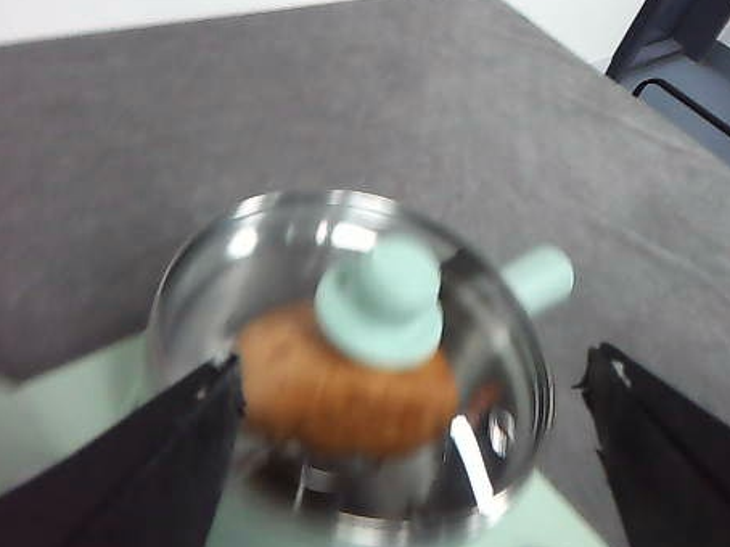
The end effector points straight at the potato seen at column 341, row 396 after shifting 2.8cm to the left and 9.3cm down.
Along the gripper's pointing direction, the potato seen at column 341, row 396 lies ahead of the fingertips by 12.2cm.
